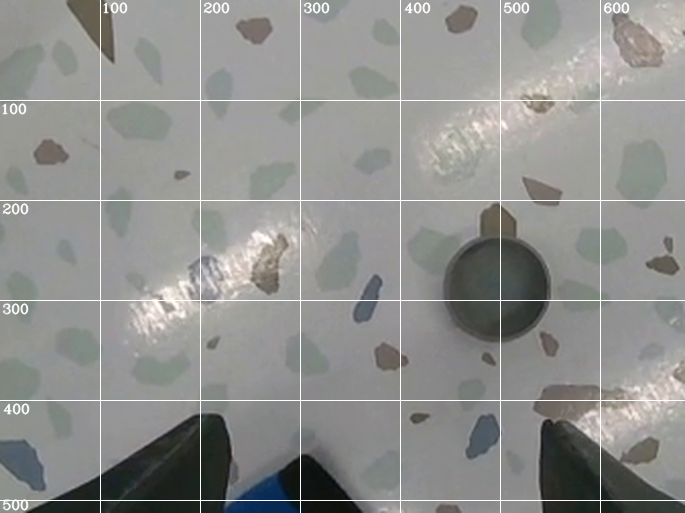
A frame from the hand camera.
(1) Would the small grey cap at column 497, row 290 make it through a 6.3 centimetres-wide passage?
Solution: yep
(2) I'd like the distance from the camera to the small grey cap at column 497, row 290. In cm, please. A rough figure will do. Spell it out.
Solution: twenty-five centimetres
